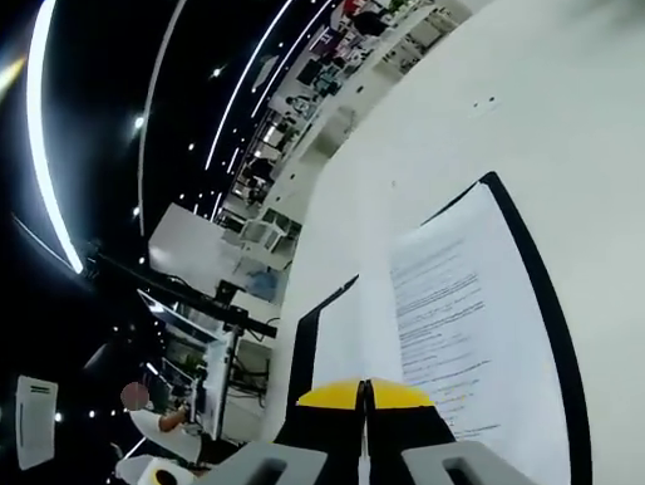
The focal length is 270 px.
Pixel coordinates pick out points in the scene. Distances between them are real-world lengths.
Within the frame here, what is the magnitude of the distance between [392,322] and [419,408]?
21.8cm

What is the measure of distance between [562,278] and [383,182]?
402mm

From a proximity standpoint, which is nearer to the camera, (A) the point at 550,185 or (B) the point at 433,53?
(A) the point at 550,185

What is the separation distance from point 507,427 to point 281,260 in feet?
11.809

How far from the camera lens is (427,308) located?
0.801 feet

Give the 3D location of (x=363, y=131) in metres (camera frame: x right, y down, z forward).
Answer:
(0.129, -0.383, 0.846)

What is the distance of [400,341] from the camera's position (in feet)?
0.834

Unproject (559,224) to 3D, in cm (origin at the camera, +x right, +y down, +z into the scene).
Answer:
(18.9, -2.0, 15.1)

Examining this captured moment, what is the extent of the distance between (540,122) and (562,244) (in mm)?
161

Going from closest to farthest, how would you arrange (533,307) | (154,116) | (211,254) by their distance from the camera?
(533,307)
(154,116)
(211,254)

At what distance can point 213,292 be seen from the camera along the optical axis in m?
4.357

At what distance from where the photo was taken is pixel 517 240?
0.606 ft

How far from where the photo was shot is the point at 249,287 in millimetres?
4165

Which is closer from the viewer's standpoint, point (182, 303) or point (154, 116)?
point (182, 303)

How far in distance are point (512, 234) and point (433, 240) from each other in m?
0.100

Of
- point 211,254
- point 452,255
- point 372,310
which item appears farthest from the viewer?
point 211,254

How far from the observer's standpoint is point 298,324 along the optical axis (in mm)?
578

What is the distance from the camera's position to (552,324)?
126 millimetres

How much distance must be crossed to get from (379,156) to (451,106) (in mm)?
225

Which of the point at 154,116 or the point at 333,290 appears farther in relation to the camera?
the point at 154,116

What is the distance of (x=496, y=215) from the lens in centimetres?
21.6

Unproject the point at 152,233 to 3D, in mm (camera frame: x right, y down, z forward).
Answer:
(-3211, -246, 4245)

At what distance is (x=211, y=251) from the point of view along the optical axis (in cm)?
430.1
